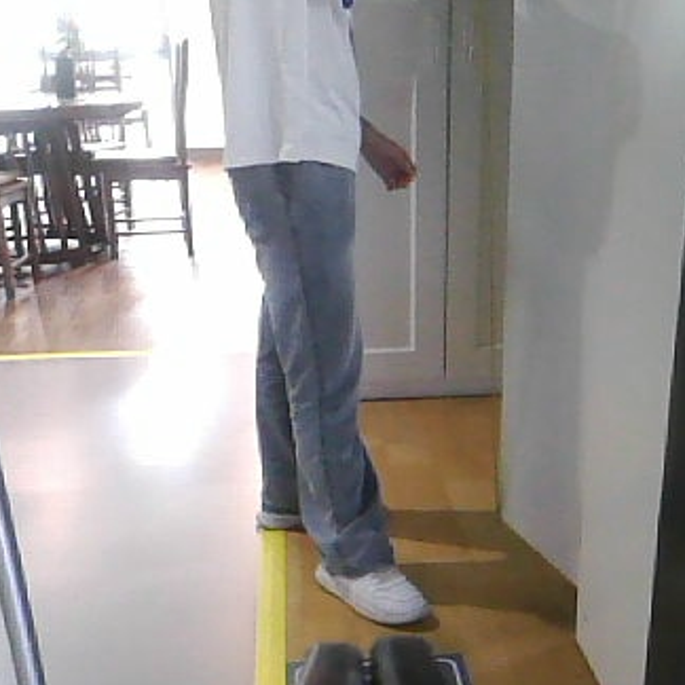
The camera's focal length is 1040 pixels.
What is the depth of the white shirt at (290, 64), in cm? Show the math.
Real span ≈ 22.3 cm
Opposite edges: (220, 71), (353, 58)
Apparent span = √((353 − 220)² + (71 − 58)²) = 134 px
Depth = focal length × real span / apparent span = 1040 × 22.3 / 134 = 173.1 cm
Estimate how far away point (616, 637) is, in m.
1.641
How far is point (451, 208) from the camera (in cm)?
281.0
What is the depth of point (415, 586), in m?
1.945
